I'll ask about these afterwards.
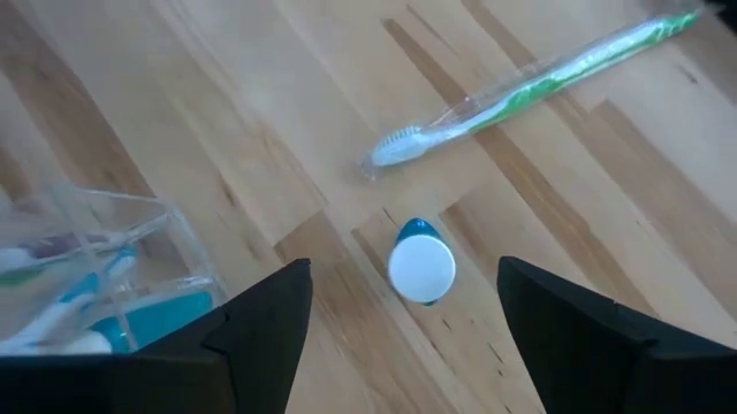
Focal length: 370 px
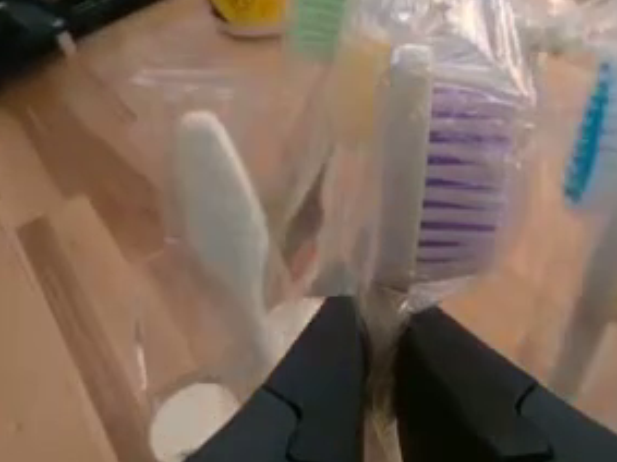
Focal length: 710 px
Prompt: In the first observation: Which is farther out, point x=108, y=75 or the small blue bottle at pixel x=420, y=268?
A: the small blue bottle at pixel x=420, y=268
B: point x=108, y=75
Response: B: point x=108, y=75

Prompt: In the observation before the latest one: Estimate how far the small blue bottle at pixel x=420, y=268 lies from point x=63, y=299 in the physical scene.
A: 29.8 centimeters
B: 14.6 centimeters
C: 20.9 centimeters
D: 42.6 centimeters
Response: B: 14.6 centimeters

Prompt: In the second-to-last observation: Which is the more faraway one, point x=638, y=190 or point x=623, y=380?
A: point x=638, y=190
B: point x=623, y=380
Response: A: point x=638, y=190

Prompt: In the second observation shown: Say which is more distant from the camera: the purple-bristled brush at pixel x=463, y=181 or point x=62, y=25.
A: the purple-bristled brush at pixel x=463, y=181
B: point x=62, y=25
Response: B: point x=62, y=25

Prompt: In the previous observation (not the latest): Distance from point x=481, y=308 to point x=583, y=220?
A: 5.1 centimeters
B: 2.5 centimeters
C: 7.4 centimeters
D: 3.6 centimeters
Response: C: 7.4 centimeters

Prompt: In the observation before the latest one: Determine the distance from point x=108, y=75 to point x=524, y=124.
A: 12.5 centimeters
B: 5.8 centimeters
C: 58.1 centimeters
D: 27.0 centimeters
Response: D: 27.0 centimeters

